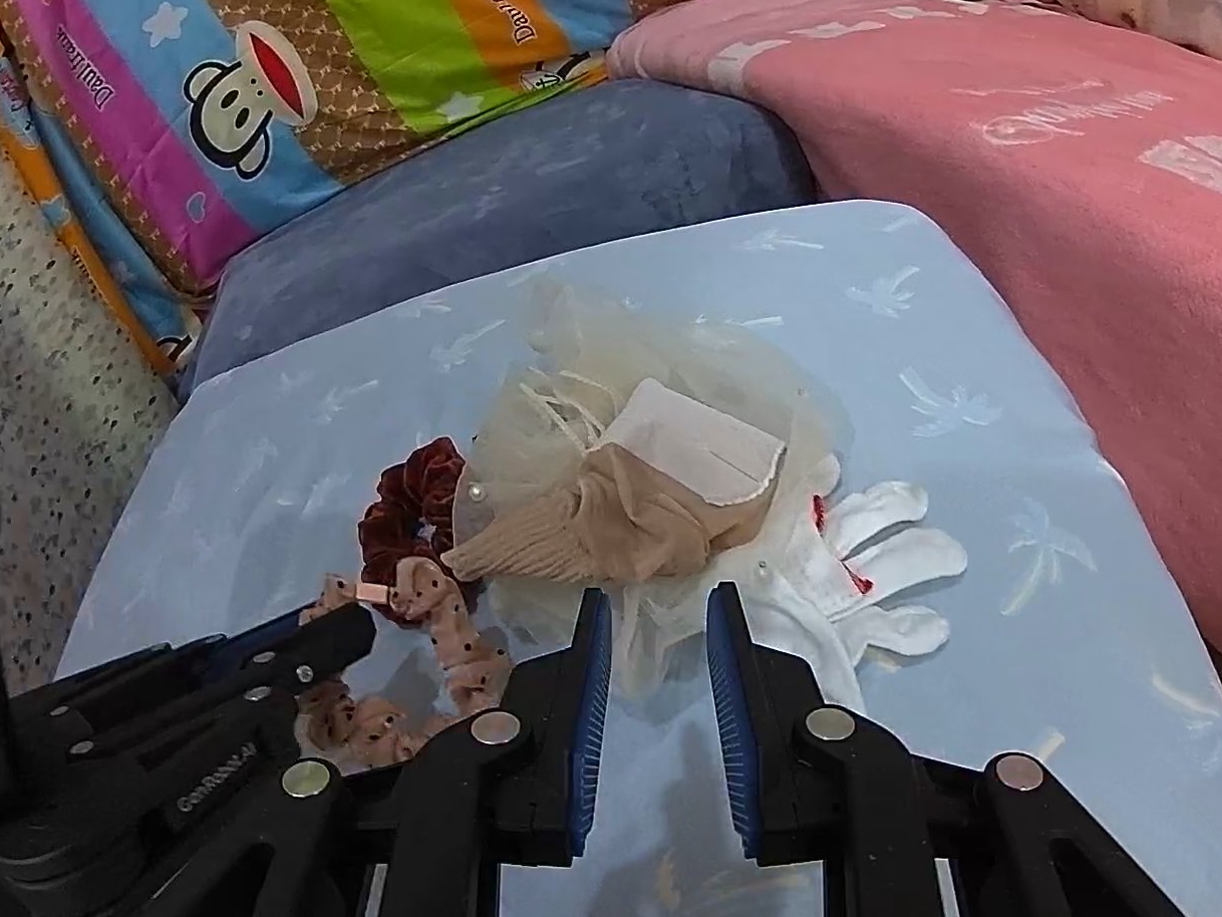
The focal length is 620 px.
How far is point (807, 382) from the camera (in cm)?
28.3
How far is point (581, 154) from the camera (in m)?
0.63
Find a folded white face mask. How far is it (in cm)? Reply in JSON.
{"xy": [704, 443], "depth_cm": 20.6}
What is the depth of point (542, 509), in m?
0.19
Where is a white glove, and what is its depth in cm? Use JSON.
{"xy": [895, 569], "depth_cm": 20.7}
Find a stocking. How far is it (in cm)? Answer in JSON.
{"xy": [594, 534], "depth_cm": 18.4}
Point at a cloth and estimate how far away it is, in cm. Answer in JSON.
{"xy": [1055, 739], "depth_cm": 15.2}
